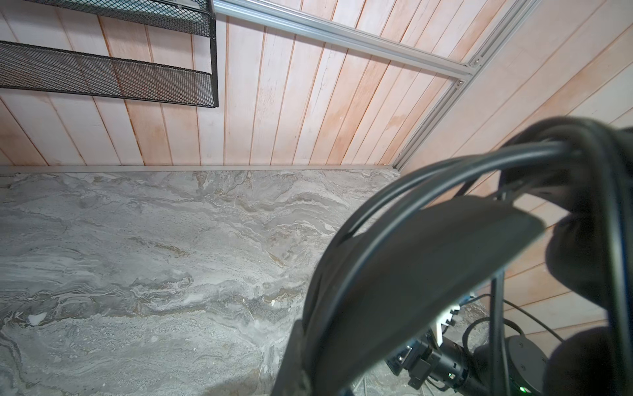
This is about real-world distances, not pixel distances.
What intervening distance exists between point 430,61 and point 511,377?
650 mm

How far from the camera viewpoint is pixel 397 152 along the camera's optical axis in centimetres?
91.9

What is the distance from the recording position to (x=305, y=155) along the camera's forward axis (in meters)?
0.771

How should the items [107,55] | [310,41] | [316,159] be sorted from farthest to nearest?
[316,159], [310,41], [107,55]

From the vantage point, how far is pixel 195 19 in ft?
1.034

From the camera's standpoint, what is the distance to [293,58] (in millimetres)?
525

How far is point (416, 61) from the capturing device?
582 mm

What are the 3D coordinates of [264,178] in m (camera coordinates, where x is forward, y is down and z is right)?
(0.677, -0.073, -0.140)

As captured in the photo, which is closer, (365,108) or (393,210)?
(393,210)

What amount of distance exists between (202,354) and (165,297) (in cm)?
12.5

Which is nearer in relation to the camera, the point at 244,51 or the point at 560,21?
the point at 244,51

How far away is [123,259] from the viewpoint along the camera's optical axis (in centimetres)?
44.5

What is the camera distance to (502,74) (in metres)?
0.631

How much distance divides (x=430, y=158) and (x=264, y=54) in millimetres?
677

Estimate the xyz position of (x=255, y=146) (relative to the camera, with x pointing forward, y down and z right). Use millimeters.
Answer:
(673, -164, -166)

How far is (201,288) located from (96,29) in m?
0.474

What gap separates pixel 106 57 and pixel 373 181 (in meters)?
0.753

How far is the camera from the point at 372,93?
67.1 centimetres

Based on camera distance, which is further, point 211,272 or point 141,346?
point 211,272

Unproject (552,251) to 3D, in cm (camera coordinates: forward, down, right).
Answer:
(10.5, 2.1, 11.5)

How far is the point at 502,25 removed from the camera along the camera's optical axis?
0.603 meters

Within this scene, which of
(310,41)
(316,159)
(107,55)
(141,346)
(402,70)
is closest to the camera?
(141,346)

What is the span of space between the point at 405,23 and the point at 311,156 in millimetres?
421
